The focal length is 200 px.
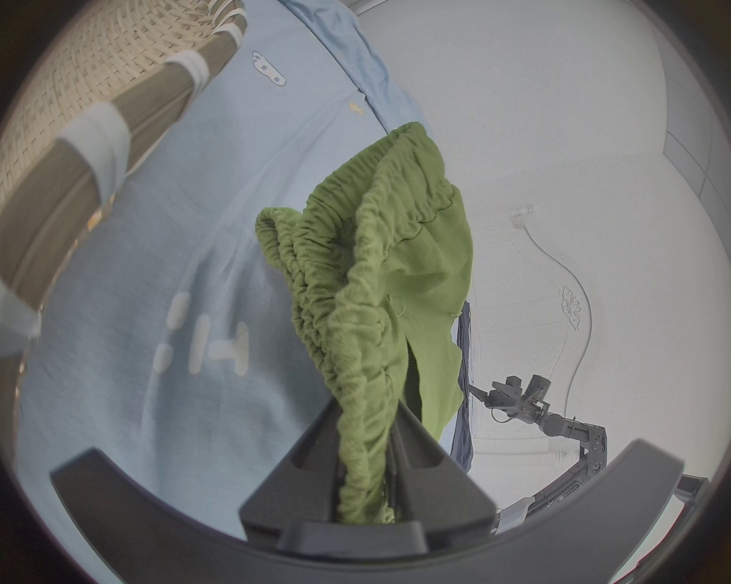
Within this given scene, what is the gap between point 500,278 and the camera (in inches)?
39.00

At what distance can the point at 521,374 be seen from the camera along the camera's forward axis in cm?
74.9

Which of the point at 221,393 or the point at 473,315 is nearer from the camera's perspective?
the point at 221,393

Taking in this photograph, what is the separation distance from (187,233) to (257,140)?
0.294 ft

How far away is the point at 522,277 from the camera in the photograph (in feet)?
2.995

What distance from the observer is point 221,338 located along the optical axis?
3.17 inches

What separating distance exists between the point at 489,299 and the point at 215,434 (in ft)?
3.925

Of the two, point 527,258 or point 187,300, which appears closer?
point 187,300

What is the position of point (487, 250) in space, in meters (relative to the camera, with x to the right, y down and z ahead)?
(0.766, -0.264, 1.105)

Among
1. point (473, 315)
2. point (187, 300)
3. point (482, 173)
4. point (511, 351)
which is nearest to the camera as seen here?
point (187, 300)

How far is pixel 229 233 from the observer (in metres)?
0.090

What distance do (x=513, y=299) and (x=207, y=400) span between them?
120.3 cm

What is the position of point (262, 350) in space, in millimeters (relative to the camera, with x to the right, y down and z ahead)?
(-56, 32, 98)

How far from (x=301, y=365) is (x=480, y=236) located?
138.5 centimetres

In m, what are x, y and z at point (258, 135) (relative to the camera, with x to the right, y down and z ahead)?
(-0.078, -0.114, 0.109)

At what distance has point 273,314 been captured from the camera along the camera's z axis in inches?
4.26

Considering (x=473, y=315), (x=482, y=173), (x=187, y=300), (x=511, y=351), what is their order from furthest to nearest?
(x=482, y=173), (x=473, y=315), (x=511, y=351), (x=187, y=300)

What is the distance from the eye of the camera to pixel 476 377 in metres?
0.863

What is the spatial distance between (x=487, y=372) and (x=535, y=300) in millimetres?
449

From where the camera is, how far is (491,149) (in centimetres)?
115.7

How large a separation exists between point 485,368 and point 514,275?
0.540m

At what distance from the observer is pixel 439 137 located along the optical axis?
1170 mm

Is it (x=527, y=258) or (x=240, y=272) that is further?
(x=527, y=258)
